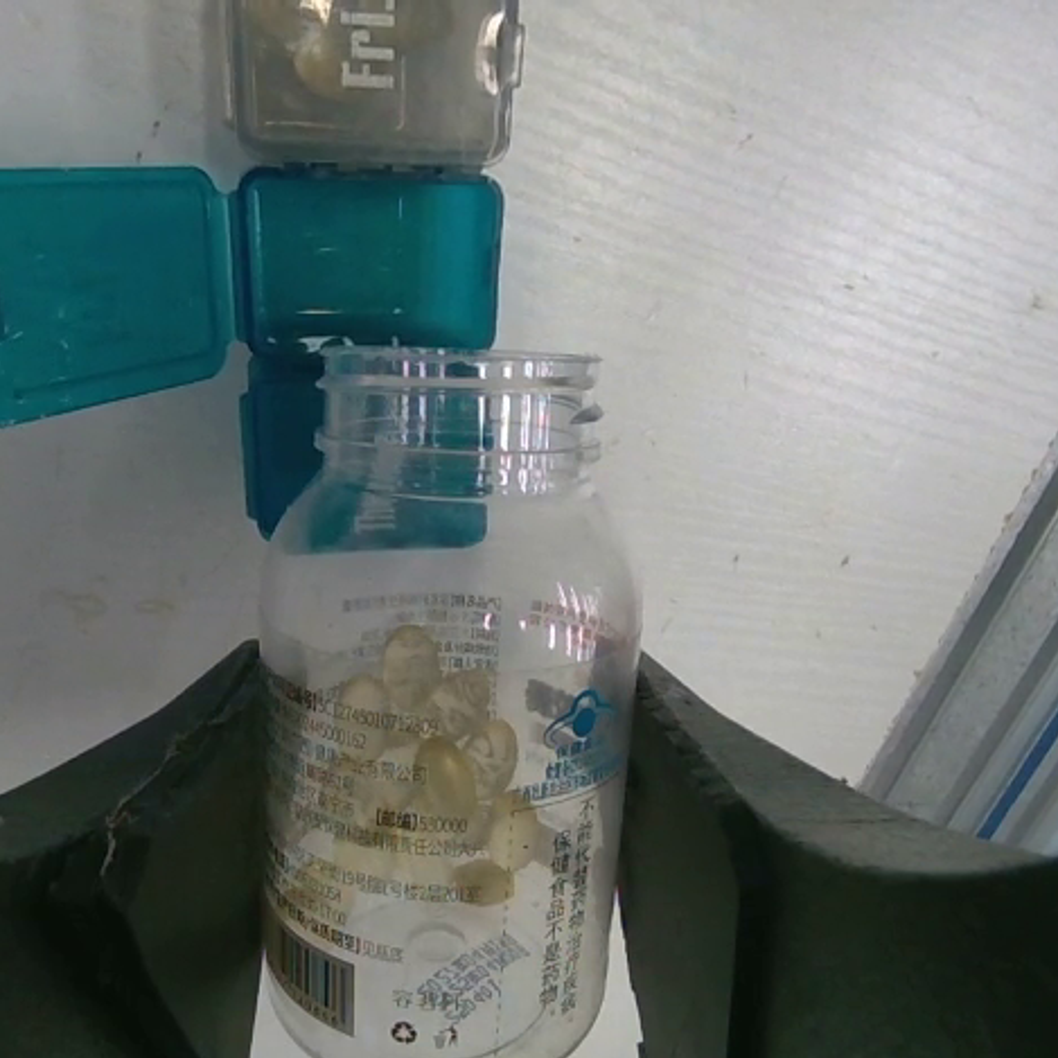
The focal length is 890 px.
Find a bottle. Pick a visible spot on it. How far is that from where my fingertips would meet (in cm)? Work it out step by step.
Where the fingertips would meet: at (448, 657), depth: about 14.9 cm
Bottle: at (454, 610), depth: about 9.8 cm
Forward = object depth - fingertip depth = 9.8 - 14.9 = -5.1 cm
Right of the fingertips: about 0.1 cm
Down from the fingertips: about -1.1 cm
Straight-line distance = sqrt(forward^2 + right^2 + down^2) = sqrt((-5.1)^2 + 0.1^2 + (-1.1)^2) = 5.2 cm
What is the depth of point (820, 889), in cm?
5.9
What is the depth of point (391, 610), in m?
0.099
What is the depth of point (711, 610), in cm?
20.0
